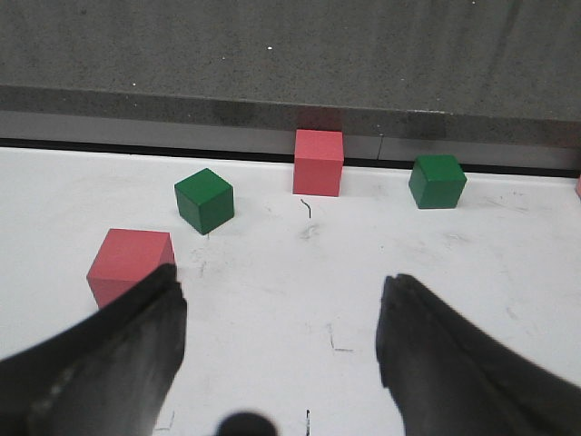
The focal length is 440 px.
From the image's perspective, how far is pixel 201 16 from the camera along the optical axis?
2.435 feet

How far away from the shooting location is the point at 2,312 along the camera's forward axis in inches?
17.18

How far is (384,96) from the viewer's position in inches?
22.76

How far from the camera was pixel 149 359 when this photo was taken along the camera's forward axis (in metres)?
0.093

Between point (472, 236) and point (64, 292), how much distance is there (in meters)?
0.455

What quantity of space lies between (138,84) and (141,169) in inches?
4.38

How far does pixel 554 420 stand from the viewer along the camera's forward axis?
61 mm

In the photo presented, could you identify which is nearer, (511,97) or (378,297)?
(378,297)

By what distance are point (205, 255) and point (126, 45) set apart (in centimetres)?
35.8

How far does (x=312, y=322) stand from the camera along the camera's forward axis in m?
0.440

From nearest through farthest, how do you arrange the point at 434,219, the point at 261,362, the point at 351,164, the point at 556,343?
the point at 261,362 < the point at 556,343 < the point at 434,219 < the point at 351,164

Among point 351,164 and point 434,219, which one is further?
point 351,164

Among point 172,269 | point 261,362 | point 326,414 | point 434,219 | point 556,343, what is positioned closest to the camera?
point 172,269

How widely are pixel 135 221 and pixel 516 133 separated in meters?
0.484

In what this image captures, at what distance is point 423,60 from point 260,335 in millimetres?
462

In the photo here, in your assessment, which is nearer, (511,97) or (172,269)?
(172,269)

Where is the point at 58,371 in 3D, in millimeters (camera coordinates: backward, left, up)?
(-66, 34, -26)

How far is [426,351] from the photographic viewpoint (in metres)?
0.092

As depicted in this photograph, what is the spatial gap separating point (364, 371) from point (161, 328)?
34.7 cm

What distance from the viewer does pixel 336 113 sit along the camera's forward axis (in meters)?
0.564

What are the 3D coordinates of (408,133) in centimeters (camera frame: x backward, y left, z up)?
(-58.0, -15.2, 8.4)

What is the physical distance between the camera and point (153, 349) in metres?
0.095

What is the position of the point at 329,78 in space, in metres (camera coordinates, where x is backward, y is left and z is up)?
(-0.608, -0.052, 0.163)
